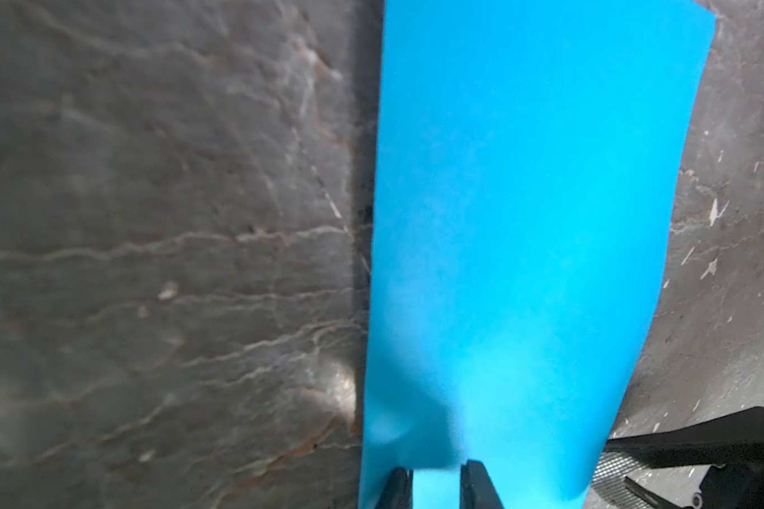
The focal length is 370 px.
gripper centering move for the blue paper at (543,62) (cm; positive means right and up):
(+2.3, +9.0)
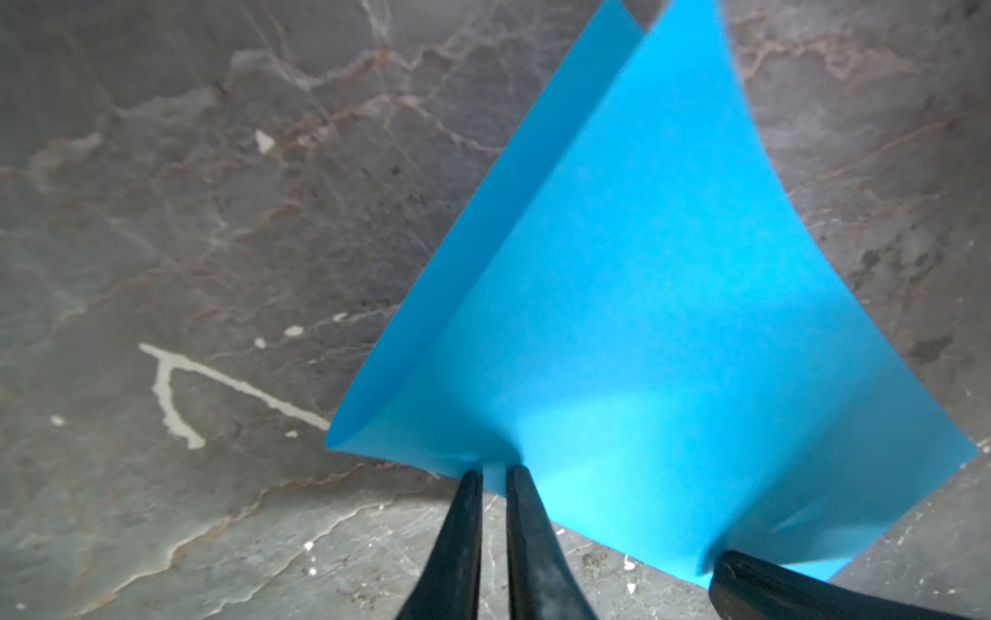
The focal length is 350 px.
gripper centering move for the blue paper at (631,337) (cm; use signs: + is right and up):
(+3.4, +4.1)
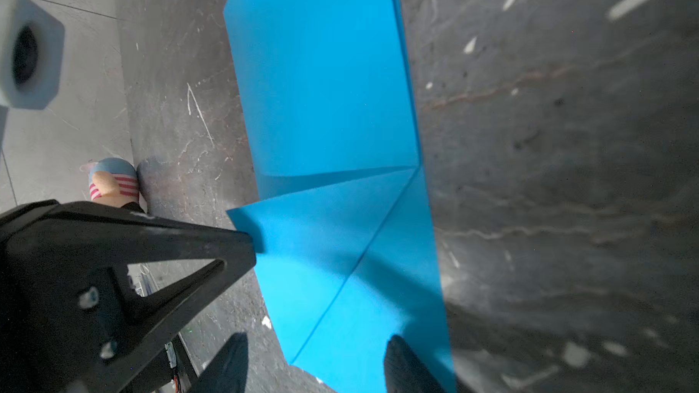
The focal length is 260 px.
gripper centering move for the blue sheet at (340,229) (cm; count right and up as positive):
(+1.1, +3.0)
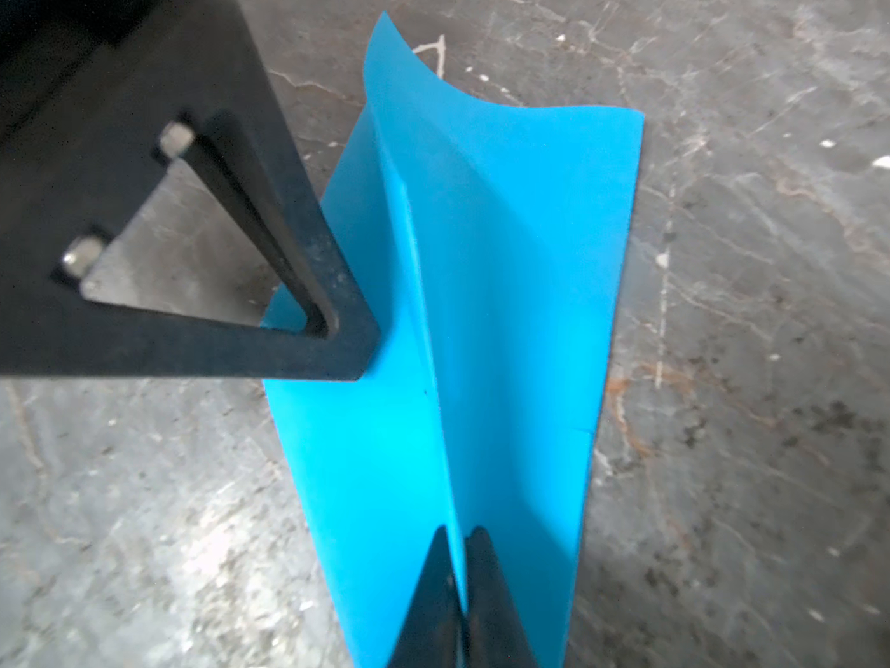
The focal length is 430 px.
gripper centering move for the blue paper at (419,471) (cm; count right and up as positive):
(-1.0, +0.5)
